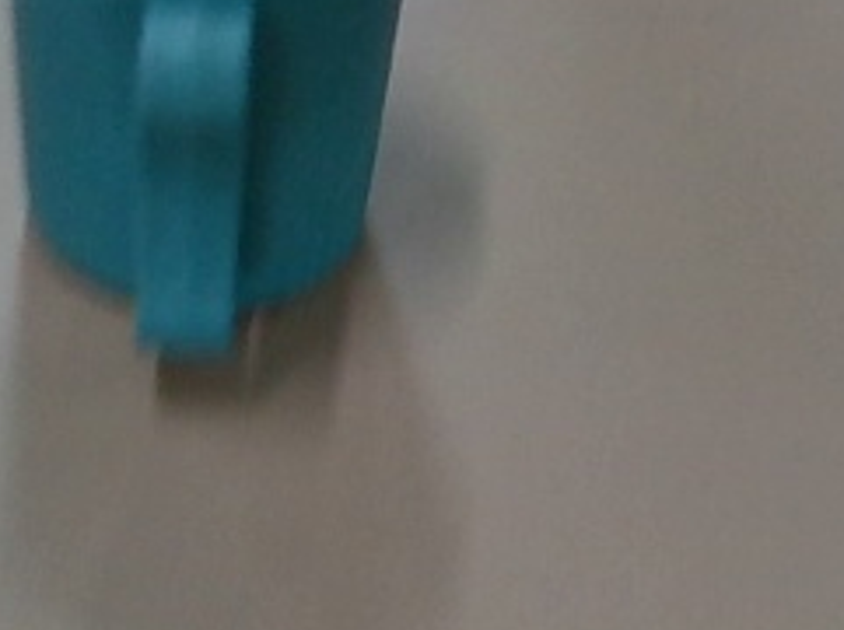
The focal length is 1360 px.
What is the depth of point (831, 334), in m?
0.324
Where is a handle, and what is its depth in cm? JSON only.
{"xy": [197, 40], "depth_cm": 22.6}
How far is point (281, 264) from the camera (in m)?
0.284
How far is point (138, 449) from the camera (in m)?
0.255
